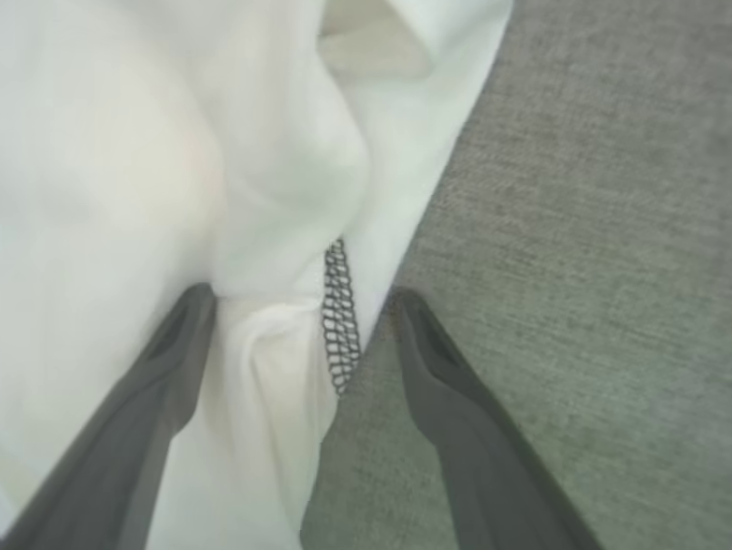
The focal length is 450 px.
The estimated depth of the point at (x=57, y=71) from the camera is 0.092m.
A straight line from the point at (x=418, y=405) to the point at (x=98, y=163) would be 0.087m long.
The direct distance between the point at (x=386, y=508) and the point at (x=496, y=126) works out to 0.086m.
